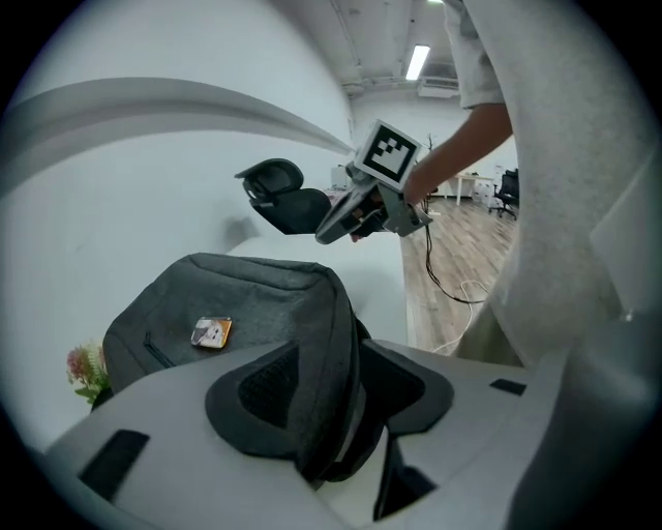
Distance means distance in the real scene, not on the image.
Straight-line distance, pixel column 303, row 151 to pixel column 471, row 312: 80.5 inches.
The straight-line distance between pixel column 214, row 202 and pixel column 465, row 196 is 192.2 inches.
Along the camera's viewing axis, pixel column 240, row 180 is 29.4 inches out.
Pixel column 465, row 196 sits 120.5 inches from the camera.
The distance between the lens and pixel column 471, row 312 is 34.2 inches.
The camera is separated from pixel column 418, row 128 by 108.7 inches.
